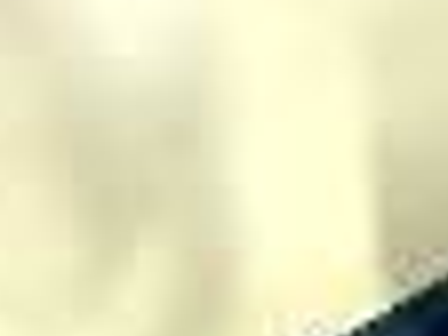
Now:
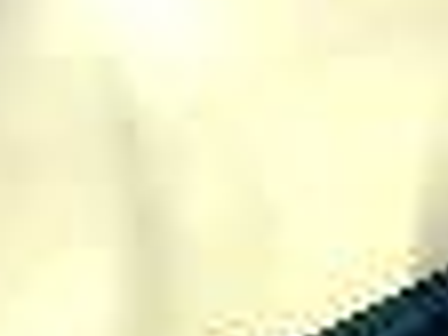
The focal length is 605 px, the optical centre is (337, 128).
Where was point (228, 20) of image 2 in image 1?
[142, 89]
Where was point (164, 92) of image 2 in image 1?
[87, 166]
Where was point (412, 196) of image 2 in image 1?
[377, 227]
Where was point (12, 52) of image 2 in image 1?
out of view
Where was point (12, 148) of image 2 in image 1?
out of view
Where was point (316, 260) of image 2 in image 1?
[278, 300]
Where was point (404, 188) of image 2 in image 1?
[366, 221]
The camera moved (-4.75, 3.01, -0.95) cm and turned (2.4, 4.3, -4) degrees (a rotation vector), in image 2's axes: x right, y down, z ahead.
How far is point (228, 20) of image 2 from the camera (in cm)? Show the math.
In image 1: (142, 89)
Lens distortion: too large to triangulate
Estimated depth ≈ 22.6 cm
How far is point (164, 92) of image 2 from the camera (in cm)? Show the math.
In image 1: (87, 166)
Lens distortion: too large to triangulate
Estimated depth ≈ 22.1 cm
